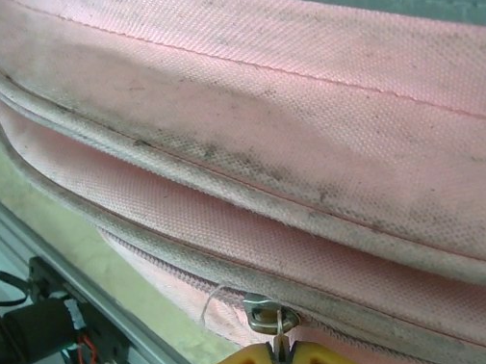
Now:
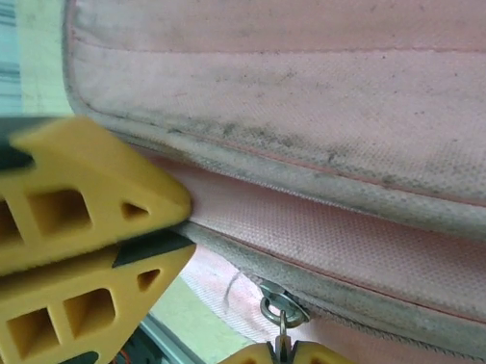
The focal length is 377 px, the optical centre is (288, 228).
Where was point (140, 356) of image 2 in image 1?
[107, 346]
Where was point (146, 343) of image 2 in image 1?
[113, 331]
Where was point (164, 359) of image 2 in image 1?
[131, 348]
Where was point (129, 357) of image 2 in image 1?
[95, 347]
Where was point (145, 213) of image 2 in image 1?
moved
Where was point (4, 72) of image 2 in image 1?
out of view
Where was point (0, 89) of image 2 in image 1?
out of view
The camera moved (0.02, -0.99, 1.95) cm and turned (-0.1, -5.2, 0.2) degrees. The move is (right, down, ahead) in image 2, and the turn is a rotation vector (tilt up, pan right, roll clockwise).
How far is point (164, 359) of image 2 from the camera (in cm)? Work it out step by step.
Same point in image 1: (131, 348)
Lens distortion: small
Without the rotation = (131, 348) rotated by (0.1, 5.2, -0.2) degrees = (170, 344)
Shift in y = 344 - 359 = -15 px
Pixels from centre = 344 - 228 = 116 px
Depth = (focal length × move down - pixels from centre × move ahead) / shift = (377 × (-0.99) - 116 × 1.95) / (-15) = (-373.23 - 226.2) / (-15) = -599.43 / (-15) = 40.0 cm
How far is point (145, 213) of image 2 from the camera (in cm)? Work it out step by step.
Same point in image 1: it moved, so can't triangulate
Estimated depth ≈ 8.7 cm
